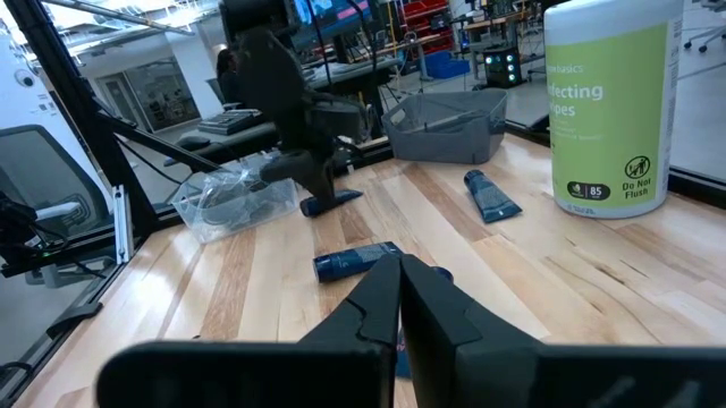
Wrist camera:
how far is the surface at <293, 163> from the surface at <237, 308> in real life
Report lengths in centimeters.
Straight line: 17.9 cm.
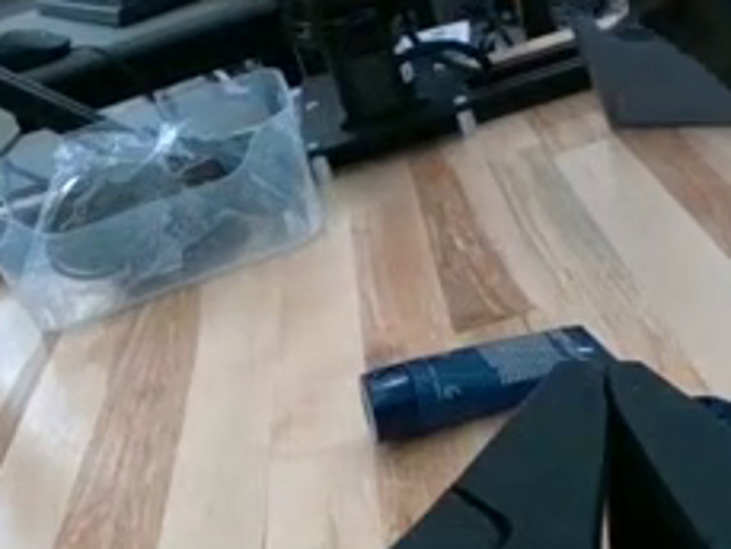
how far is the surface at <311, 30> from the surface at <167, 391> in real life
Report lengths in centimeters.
Straight line: 31.1 cm.
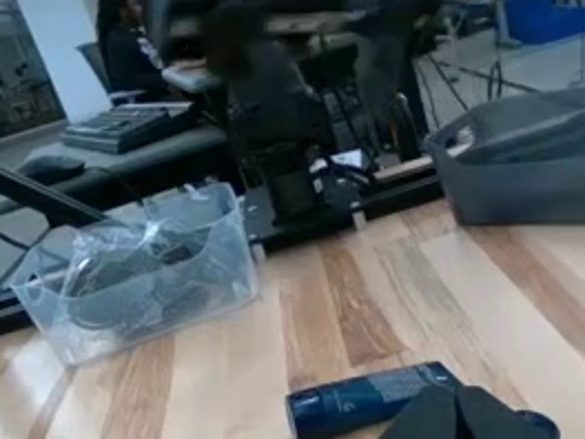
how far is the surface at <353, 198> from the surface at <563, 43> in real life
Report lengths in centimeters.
Straight line: 514.5 cm.
